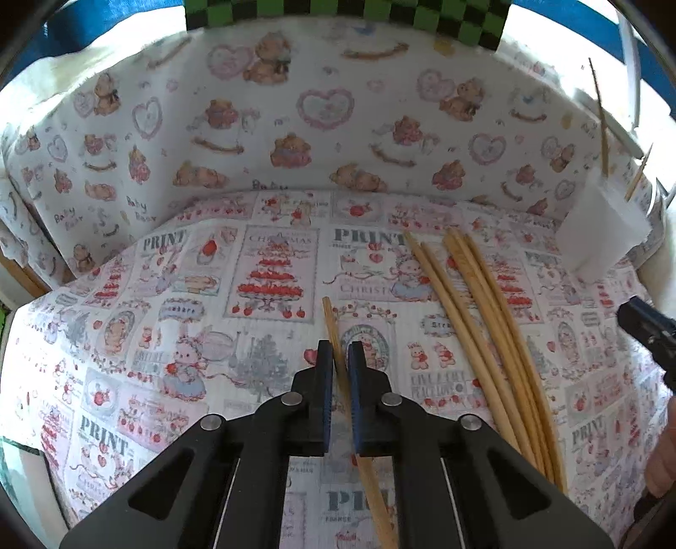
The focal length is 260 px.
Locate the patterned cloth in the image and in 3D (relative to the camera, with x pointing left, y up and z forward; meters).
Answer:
[178,338], at (0.094, -0.033, 0.131)

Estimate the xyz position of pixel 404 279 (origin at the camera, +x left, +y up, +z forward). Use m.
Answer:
(-0.045, 0.002, 0.166)

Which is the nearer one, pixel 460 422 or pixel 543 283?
pixel 460 422

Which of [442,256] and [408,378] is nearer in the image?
[408,378]

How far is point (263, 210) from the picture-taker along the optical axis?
18.9 cm

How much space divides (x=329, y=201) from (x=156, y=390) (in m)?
0.18

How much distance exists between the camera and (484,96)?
0.13 m

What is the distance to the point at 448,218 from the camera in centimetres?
20.4

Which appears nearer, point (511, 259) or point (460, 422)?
point (460, 422)

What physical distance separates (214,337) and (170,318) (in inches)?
1.41

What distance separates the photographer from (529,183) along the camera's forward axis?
191 millimetres

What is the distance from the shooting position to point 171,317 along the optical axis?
0.14 meters

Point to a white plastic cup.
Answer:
(600, 236)

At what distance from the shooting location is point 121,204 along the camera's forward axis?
0.18 m

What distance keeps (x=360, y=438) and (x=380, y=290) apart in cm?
10.5

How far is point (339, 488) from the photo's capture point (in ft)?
0.32

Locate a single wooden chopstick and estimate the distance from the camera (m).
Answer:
(331,325), 0.145 m

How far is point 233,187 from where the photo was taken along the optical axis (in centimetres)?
19.2

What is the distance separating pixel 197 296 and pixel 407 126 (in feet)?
0.60

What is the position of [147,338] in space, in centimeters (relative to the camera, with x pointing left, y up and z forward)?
(12.4, -3.7, 13.4)
